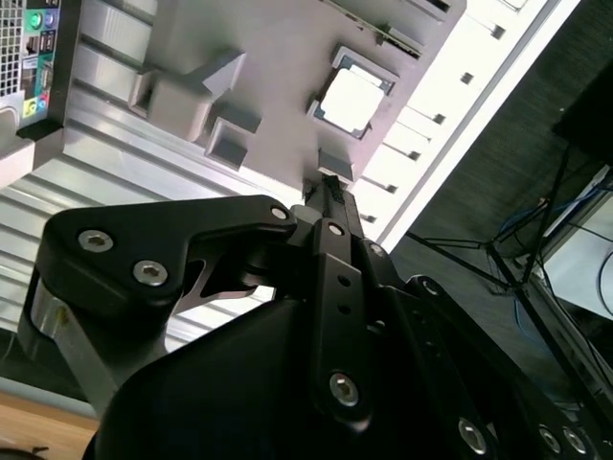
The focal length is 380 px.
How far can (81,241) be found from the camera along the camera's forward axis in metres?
0.074

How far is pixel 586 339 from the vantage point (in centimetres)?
101.9

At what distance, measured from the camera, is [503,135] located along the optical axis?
47.38 inches

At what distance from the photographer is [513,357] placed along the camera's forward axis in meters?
1.713

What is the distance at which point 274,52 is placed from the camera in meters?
0.314

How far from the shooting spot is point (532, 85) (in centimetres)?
111.8

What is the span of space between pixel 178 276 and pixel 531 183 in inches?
57.52

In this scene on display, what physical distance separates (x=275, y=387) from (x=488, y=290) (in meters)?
1.639

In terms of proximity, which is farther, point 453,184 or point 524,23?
point 453,184

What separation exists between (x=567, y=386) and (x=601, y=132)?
1.352 m

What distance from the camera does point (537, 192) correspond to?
1306 millimetres

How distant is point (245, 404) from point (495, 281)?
3.844 feet

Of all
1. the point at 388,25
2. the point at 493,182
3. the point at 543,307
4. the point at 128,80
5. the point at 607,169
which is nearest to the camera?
the point at 388,25

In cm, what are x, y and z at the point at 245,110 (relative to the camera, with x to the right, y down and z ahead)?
(-5.3, -10.4, 34.0)

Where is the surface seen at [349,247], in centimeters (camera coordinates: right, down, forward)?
(1.3, 0.6, 11.7)

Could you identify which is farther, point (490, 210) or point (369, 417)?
point (490, 210)

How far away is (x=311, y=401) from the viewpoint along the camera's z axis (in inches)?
2.40

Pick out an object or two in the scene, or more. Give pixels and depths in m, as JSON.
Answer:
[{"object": "slatted table", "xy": [479, 106], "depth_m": 0.338}]
